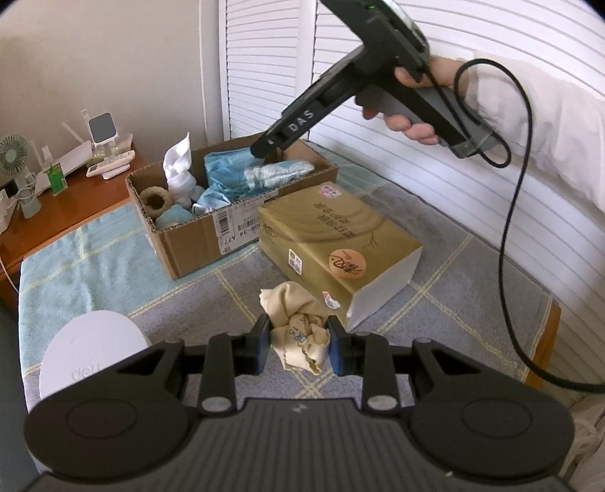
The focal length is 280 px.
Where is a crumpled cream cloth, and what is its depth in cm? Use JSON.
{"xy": [299, 325], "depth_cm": 13.9}
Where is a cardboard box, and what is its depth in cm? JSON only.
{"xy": [212, 227], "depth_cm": 26.0}
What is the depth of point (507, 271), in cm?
29.5
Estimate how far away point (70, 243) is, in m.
0.30
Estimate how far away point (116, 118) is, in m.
0.67
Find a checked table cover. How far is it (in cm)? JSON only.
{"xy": [114, 246], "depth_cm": 30.5}
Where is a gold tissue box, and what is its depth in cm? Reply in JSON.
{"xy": [340, 242], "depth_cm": 23.3}
